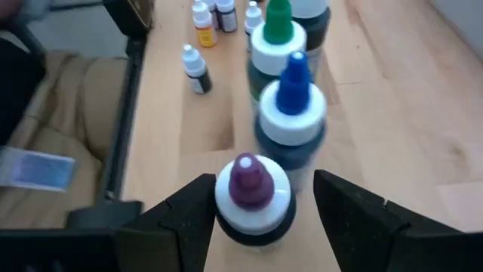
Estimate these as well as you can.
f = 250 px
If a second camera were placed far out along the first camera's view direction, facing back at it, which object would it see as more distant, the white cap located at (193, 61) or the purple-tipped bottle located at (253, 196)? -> the purple-tipped bottle
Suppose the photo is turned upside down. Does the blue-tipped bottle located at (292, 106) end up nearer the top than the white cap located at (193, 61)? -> yes
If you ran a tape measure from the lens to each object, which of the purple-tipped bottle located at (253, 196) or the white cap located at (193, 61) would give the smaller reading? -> the purple-tipped bottle
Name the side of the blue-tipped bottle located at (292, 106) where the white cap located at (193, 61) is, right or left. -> left
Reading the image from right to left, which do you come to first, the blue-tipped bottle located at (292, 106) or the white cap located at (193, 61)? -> the blue-tipped bottle
